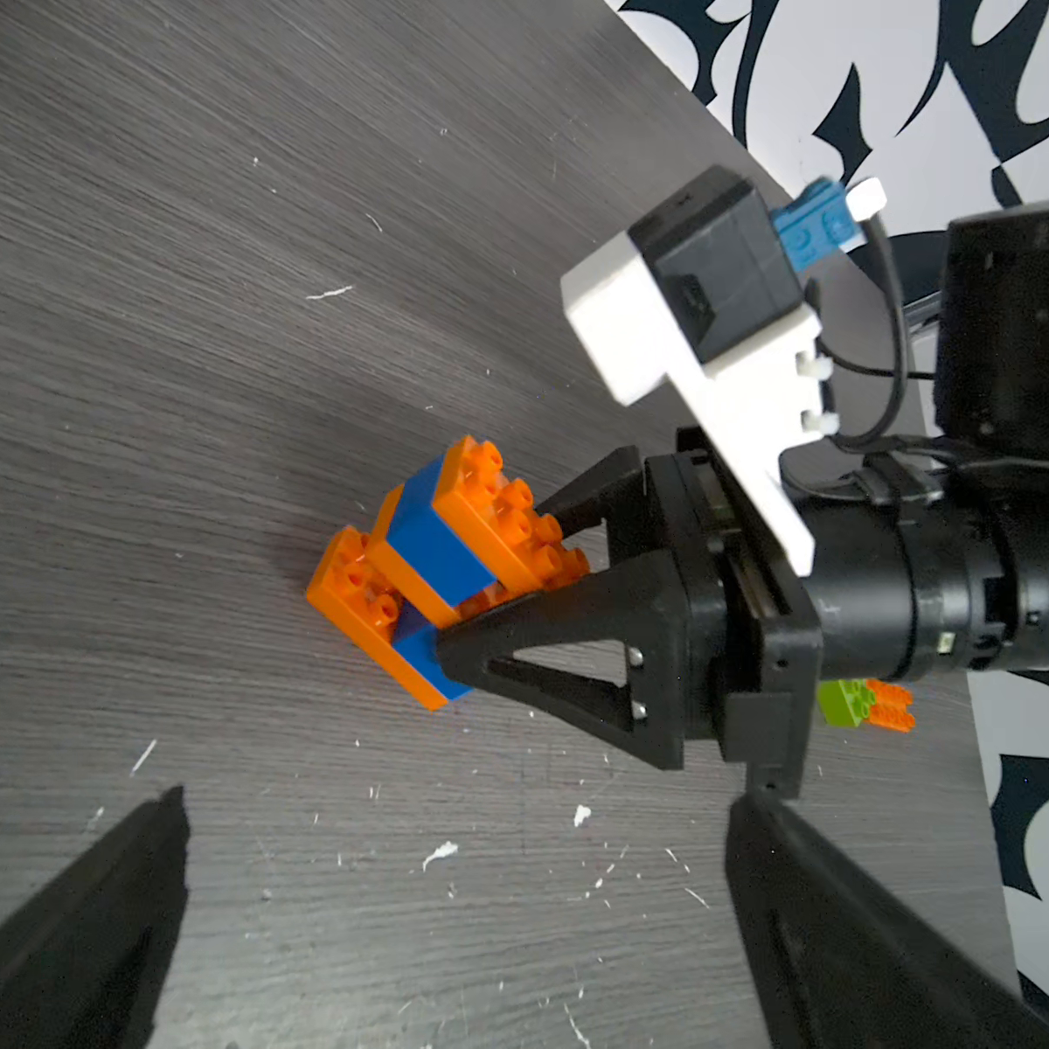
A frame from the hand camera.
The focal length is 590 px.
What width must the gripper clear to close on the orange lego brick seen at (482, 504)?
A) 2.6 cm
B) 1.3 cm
A
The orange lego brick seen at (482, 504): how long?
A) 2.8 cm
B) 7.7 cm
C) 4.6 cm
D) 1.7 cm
C
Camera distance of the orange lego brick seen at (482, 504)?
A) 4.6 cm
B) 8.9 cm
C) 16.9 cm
C
